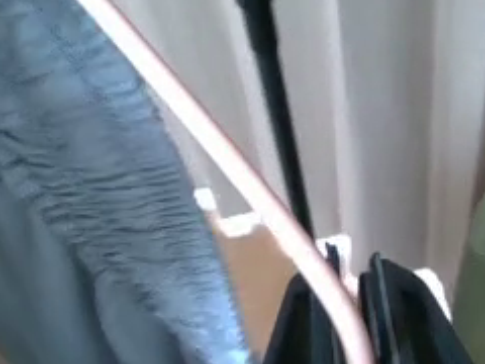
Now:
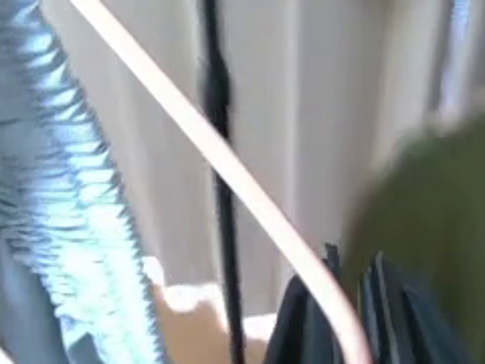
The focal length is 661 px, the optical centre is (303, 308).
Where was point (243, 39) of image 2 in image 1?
out of view
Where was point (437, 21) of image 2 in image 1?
out of view
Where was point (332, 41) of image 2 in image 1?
out of view
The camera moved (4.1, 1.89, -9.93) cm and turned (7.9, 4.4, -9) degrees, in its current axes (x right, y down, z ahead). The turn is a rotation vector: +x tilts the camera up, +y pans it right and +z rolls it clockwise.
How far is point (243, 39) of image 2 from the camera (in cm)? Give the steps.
In image 1: out of view, so can't triangulate
Depth by eye ≈ 89.5 cm
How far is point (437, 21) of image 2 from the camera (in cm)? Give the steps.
In image 1: out of view, so can't triangulate
Depth by eye ≈ 73.1 cm
